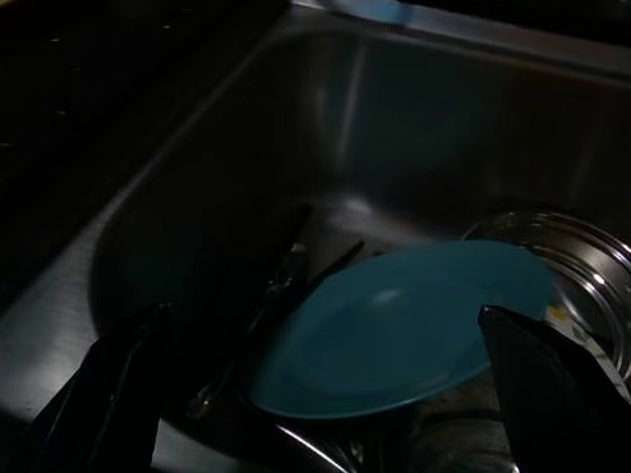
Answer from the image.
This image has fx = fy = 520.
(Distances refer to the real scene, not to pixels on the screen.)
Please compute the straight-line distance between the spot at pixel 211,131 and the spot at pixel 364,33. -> Approximately 17.4 cm
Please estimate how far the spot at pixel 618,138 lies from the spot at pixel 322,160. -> Approximately 23.9 cm
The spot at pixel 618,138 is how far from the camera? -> Approximately 42.5 cm
